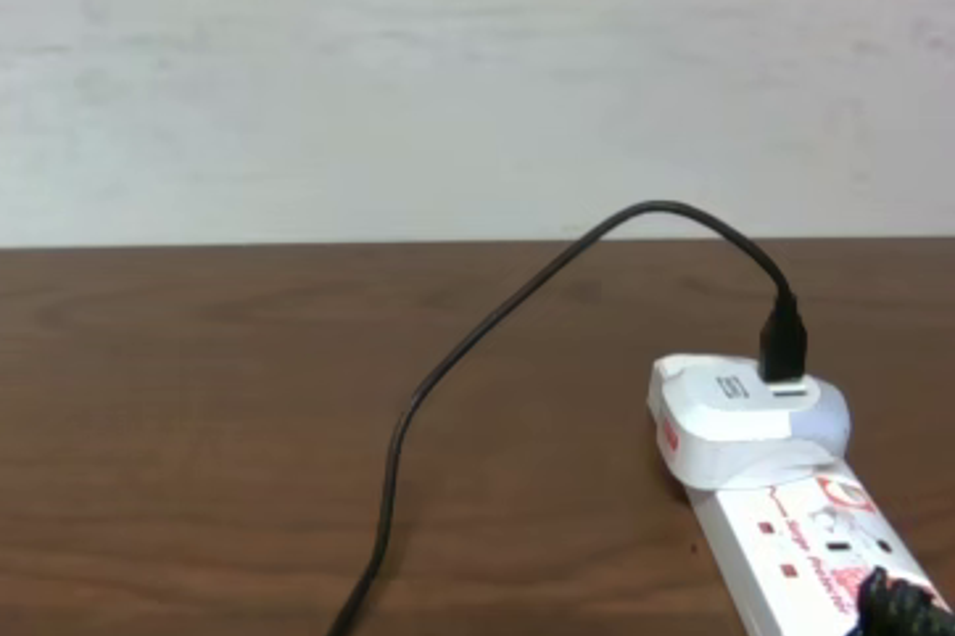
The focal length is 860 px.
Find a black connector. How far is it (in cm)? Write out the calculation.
Position in the image: (784, 341)
Opposite edges: (783, 294), (783, 381)
Span in the image = 381 − 294 = 87 px
True span ≈ 3.5 cm
Distance = focal length × true span / span in the image = 860 × 3.5 / 87 = 34.6 cm
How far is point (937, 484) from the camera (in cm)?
37.3
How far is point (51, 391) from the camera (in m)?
0.456
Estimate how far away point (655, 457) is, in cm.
39.4
